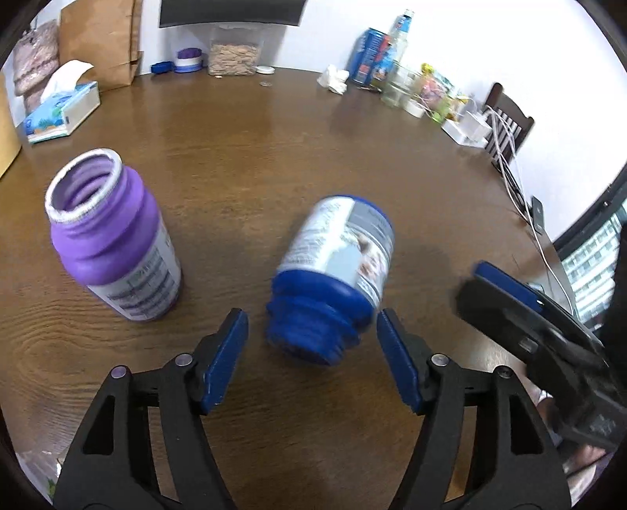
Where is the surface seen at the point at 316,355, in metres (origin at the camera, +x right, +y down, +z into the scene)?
(0.002, 0.051, 0.110)

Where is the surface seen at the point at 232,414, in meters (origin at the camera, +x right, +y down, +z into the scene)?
(-0.048, 0.098, 0.115)

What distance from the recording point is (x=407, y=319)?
182mm

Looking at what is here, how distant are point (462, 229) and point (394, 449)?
270 millimetres

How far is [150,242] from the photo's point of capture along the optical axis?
3.56 inches

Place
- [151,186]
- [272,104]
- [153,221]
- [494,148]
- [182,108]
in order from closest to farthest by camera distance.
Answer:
1. [153,221]
2. [151,186]
3. [182,108]
4. [272,104]
5. [494,148]

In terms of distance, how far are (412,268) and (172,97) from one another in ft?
1.361

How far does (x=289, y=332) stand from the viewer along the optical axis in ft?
0.356

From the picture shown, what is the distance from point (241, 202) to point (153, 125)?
0.192 metres

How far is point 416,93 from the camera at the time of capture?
1.644ft

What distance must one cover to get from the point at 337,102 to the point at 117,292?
44.3 centimetres

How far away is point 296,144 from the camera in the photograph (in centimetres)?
26.9

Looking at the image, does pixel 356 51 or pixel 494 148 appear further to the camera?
pixel 494 148

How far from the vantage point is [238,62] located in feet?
1.132

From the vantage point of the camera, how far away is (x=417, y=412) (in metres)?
0.060

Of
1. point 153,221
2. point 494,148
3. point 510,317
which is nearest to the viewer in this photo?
point 510,317

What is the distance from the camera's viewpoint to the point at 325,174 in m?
0.250

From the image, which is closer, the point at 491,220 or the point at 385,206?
the point at 385,206

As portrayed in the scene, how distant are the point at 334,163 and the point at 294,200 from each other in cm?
8.4

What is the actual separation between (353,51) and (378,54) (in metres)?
0.073

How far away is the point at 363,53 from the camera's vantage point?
430 mm

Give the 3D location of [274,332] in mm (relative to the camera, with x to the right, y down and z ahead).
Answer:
(-18, 40, 113)

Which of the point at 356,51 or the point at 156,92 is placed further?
the point at 356,51
